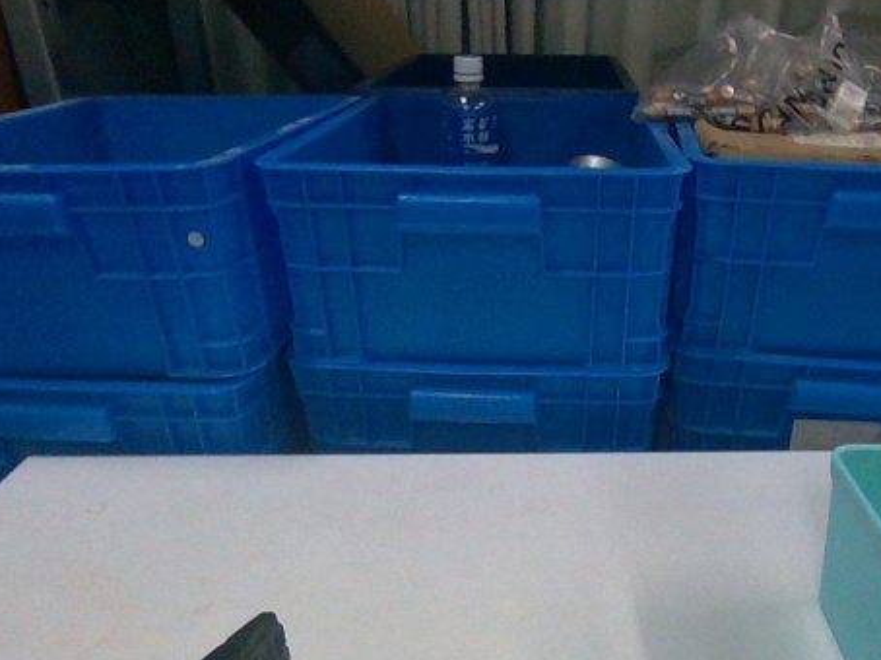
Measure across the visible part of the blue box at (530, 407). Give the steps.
Physical size ≈ 29.5 cm
Endpoints: (306, 402), (655, 411)
Size in pixels = √((655 − 306)² + (411 − 402)²) = 349 px
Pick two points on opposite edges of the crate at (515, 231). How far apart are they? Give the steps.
Physical size ≈ 29.2 cm
Endpoints: (282, 231), (672, 231)
Size in pixels = 672 − 282 = 390 px
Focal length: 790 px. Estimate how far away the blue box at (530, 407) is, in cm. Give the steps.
Distance = focal length × physical size / size in pixels = 790 × 29.5 / 349 = 66.8 cm
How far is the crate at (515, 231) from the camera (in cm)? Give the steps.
Distance = focal length × physical size / size in pixels = 790 × 29.2 / 390 = 59.1 cm
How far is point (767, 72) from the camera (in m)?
0.754
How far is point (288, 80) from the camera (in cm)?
134.1
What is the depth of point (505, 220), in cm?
55.9
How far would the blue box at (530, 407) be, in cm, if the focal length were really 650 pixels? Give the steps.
Distance = focal length × physical size / size in pixels = 650 × 29.5 / 349 = 54.9 cm
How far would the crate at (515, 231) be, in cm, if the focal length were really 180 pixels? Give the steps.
Distance = focal length × physical size / size in pixels = 180 × 29.2 / 390 = 13.5 cm
